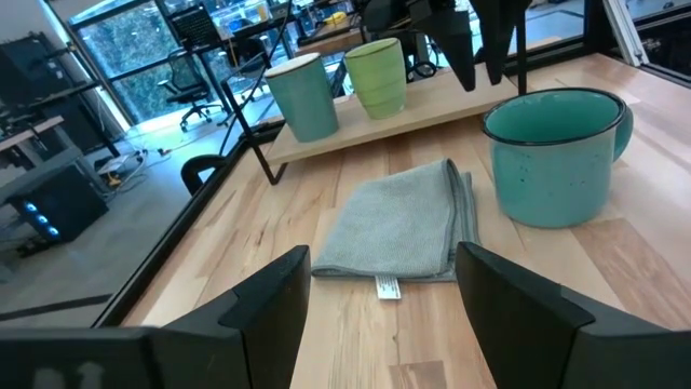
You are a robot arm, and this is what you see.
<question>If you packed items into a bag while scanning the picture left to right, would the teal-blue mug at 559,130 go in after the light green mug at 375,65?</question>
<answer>yes</answer>
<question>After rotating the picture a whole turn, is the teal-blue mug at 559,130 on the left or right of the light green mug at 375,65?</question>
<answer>right</answer>
